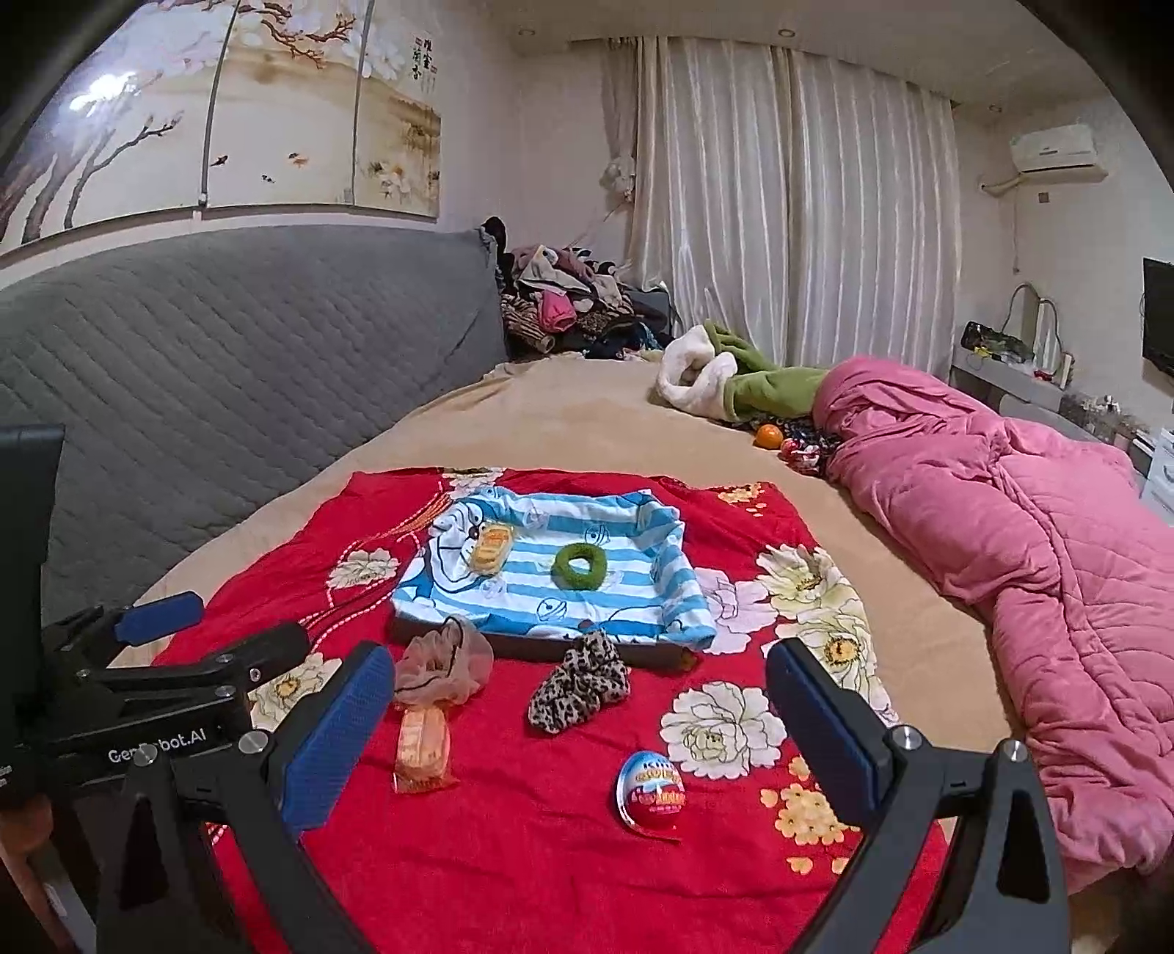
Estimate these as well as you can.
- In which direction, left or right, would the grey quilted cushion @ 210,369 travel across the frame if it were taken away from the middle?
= left
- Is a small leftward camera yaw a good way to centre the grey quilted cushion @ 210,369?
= yes
